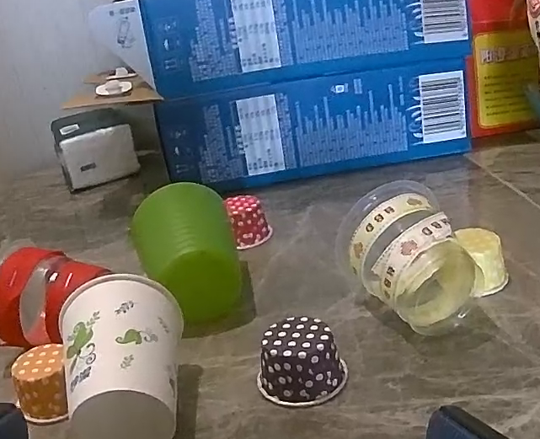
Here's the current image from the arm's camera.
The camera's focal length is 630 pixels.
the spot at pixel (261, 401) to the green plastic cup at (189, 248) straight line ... 0.111 metres
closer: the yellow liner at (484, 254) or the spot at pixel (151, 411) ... the spot at pixel (151, 411)
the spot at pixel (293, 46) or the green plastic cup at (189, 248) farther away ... the spot at pixel (293, 46)
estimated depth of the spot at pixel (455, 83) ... 0.598 metres
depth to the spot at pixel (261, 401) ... 0.323 metres
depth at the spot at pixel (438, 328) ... 0.353 metres
